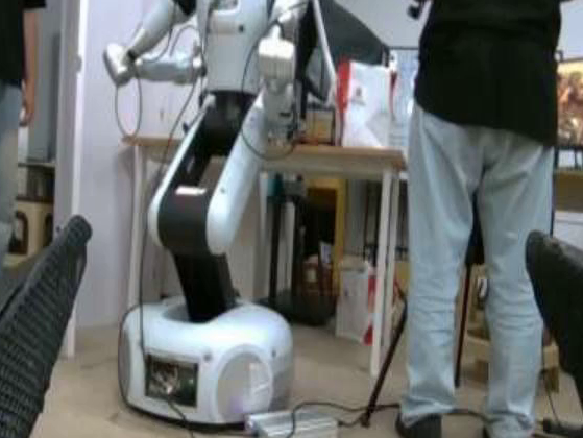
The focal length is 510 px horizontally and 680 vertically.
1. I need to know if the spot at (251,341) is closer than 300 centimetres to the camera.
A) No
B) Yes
B
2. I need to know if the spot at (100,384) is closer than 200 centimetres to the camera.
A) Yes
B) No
A
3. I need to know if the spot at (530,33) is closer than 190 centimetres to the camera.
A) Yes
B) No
A
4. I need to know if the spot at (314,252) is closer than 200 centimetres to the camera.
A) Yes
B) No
B
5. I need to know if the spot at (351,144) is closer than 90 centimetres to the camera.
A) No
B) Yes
A
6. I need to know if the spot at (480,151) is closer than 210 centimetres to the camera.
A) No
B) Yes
B
